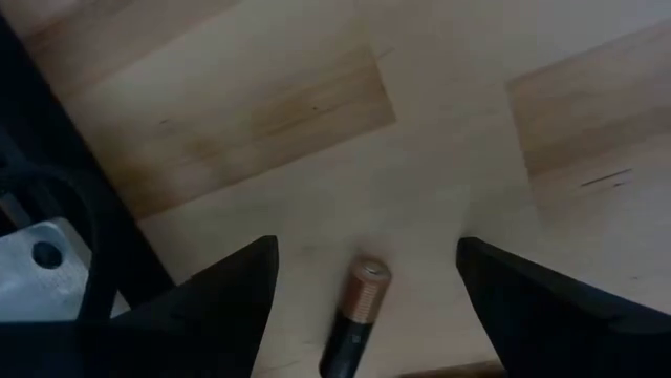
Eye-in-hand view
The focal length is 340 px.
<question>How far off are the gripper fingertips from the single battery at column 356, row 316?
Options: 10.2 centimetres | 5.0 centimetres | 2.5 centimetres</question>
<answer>2.5 centimetres</answer>
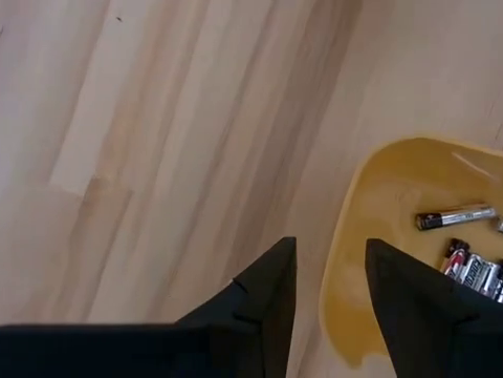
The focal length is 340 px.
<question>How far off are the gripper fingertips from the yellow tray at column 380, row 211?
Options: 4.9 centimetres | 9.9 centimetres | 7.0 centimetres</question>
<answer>9.9 centimetres</answer>
